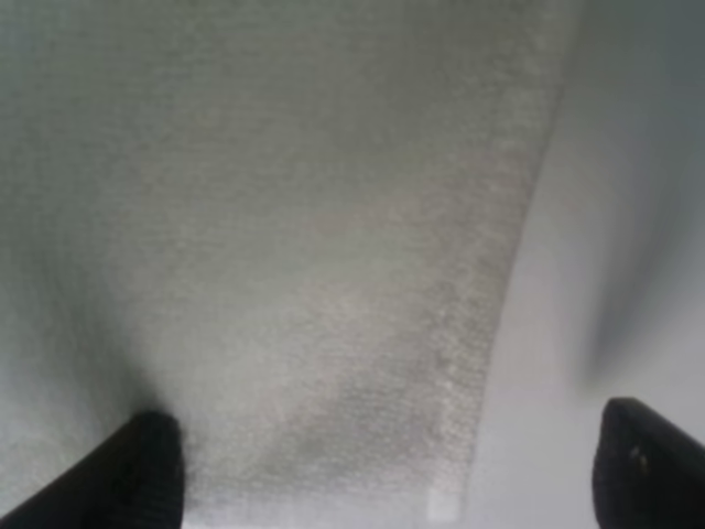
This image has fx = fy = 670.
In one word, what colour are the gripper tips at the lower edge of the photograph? Black
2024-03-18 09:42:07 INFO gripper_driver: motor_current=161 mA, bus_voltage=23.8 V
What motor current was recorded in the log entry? The recorded motor current was 161 mA.
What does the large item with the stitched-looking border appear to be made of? Woven fabric
Is it the point at <204, 15> or the point at <416, 363> that's closer to the camera? Answer in a sentence. The point at <204, 15> is nearer the lens.
I'm trying to tell which is farther from the camera, the point at <269, 470> or the terry towel at pixel <288, 243>. Answer in a sentence. The point at <269, 470> is the more distant one.
Tell which is farther away: the point at <317, 66> or the point at <521, 322>. Answer in a sentence. The point at <521, 322> sits farther back.
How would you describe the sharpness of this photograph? The photograph is rather blurry, with soft detail throughout.
